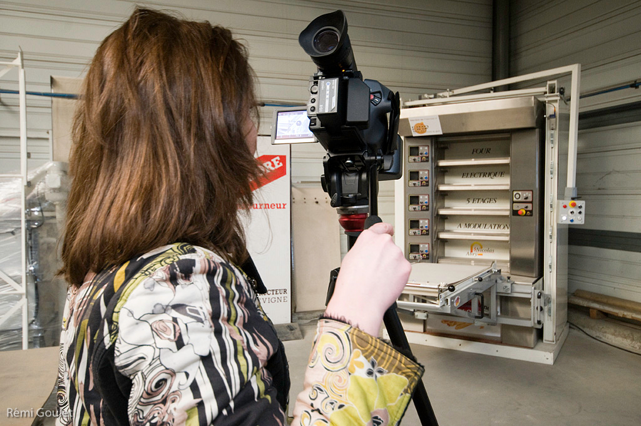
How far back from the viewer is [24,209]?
9.24ft

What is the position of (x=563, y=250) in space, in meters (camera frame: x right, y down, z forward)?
(1.97, 0.31, 3.21)

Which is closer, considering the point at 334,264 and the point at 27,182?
the point at 27,182

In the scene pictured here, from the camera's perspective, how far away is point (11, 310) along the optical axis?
286 centimetres

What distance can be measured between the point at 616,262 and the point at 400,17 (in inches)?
137

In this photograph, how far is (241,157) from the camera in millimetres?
706

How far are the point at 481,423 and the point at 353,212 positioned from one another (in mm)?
1941

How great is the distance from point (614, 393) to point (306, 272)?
2.72 meters

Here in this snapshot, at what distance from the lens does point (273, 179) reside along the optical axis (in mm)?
3992

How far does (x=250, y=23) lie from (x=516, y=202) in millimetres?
3205

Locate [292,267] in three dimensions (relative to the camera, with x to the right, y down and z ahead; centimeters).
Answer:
(-30, 58, 424)

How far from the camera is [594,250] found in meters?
3.86

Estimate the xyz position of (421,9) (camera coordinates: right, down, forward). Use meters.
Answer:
(1.22, -2.45, 4.79)

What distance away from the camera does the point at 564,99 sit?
3.10 m

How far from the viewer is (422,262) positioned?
10.9 feet

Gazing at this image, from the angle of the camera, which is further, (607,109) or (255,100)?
(607,109)

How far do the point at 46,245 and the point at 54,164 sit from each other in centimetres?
68

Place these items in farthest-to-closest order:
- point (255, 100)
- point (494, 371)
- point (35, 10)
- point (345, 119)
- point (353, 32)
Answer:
point (353, 32) → point (35, 10) → point (494, 371) → point (345, 119) → point (255, 100)

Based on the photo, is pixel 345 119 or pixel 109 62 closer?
pixel 109 62

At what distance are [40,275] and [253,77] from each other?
134 inches

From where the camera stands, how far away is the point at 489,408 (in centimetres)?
246

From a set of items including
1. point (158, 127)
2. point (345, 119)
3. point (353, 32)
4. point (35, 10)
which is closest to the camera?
point (158, 127)

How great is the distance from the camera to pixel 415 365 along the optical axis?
0.63 metres
